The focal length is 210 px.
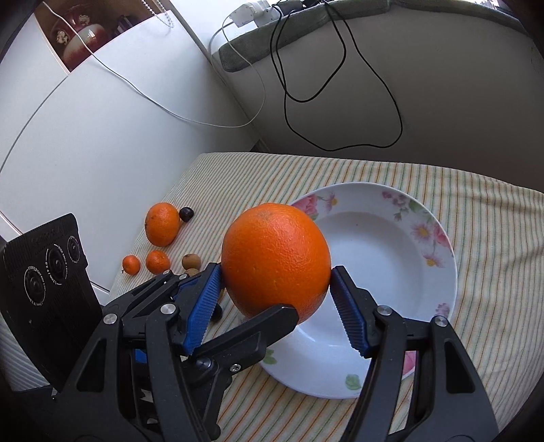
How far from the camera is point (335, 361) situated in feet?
0.39

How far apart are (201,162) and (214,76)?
262mm

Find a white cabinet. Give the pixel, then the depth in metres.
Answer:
(102, 136), 0.301 metres

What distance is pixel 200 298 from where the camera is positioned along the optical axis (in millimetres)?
83

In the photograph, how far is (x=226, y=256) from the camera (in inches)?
4.27

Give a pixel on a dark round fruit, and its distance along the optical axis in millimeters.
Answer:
(186, 214), 325 millimeters

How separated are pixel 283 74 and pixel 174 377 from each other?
47.9 cm

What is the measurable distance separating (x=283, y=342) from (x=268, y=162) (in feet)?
0.82

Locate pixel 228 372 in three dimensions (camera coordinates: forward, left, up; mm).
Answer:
(67, 18, -65)

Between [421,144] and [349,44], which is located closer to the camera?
[349,44]

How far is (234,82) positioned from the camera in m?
0.47

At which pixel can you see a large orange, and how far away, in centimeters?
[272,245], 9.8 centimeters

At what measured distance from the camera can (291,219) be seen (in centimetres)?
10.6

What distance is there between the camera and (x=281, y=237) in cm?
9.9

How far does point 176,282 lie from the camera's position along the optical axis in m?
0.13

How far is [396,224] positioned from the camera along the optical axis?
15.4 cm

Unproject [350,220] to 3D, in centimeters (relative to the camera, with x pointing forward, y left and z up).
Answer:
(18.4, -7.0, -0.5)

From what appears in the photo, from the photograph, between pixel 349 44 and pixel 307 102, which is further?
pixel 307 102

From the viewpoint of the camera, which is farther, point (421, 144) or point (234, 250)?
point (421, 144)

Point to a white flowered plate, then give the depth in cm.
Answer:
[439, 238], 11.9 cm

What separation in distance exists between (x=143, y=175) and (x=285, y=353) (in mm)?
445
